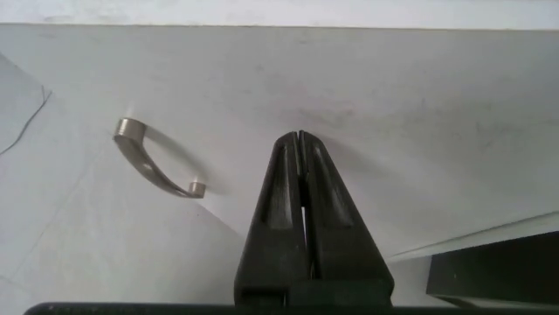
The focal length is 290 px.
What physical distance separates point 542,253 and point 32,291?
1.358m

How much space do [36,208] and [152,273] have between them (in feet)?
1.727

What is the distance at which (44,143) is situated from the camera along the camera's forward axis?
1.135 meters

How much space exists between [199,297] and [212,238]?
0.181 meters

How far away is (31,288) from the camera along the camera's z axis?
94.6 centimetres

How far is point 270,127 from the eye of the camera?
0.466 feet

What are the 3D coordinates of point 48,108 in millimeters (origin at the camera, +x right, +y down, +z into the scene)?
(-965, -199, 1193)

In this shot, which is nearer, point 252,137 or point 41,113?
point 252,137

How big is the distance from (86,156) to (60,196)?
0.168 m

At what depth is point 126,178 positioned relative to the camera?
1045 mm

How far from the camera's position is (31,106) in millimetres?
1208

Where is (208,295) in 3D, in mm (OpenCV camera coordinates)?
(-219, 438, 894)

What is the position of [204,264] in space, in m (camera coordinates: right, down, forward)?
(-0.238, 0.353, 0.925)

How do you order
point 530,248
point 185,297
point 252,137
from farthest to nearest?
point 185,297, point 530,248, point 252,137

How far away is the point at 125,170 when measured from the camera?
3.456 ft

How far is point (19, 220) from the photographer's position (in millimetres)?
1033

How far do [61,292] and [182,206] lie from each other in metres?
0.472

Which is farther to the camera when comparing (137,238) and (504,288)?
(137,238)

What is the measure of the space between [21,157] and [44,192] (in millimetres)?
198

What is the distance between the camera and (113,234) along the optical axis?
982mm

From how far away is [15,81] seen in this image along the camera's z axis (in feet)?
4.144

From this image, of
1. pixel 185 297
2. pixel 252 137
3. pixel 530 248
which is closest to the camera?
pixel 252 137

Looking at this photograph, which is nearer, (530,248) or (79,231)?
(530,248)
